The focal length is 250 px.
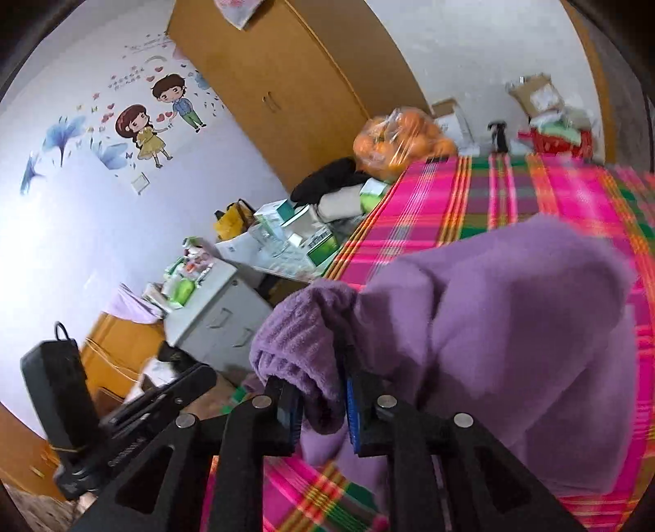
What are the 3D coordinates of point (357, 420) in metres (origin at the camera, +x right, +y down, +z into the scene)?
(0.010, 0.042, 0.071)

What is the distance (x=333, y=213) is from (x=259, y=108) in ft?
2.645

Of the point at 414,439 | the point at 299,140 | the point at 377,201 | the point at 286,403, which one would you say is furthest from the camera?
the point at 299,140

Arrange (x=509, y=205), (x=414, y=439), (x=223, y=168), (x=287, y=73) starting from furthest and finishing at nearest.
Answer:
(x=223, y=168) > (x=287, y=73) > (x=509, y=205) > (x=414, y=439)

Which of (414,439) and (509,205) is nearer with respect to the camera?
(414,439)

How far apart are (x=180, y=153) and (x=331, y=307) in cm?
140.9

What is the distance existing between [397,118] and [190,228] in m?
1.123

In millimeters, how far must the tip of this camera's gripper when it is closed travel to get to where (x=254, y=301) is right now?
938

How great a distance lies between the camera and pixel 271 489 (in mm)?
176

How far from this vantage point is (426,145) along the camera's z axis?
56.4 centimetres

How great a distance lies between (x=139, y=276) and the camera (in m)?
1.036

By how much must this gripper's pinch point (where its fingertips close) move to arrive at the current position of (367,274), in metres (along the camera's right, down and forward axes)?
(0.053, -0.053, 0.182)

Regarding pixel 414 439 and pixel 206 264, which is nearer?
pixel 414 439

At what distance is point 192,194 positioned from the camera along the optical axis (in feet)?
3.774

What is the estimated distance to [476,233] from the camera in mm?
256

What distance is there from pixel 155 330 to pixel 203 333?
350 millimetres

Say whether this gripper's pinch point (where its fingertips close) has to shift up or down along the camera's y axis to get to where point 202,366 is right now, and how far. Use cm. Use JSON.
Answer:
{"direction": "down", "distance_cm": 2.7}

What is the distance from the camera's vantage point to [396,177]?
63.0 centimetres

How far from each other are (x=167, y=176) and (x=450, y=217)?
1.334 m

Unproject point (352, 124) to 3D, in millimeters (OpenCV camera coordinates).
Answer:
(106, -622, 807)

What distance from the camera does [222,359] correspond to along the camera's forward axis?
3.166ft

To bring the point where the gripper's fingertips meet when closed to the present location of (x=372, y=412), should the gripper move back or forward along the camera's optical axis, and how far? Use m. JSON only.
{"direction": "back", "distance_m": 0.054}

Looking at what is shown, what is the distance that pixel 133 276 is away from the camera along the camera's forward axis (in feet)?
3.331

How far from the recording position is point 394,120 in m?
0.568

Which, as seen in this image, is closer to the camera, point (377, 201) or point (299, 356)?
point (299, 356)

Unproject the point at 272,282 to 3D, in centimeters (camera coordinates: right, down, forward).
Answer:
(-28.3, -2.8, 132.8)

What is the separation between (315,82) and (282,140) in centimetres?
43.8
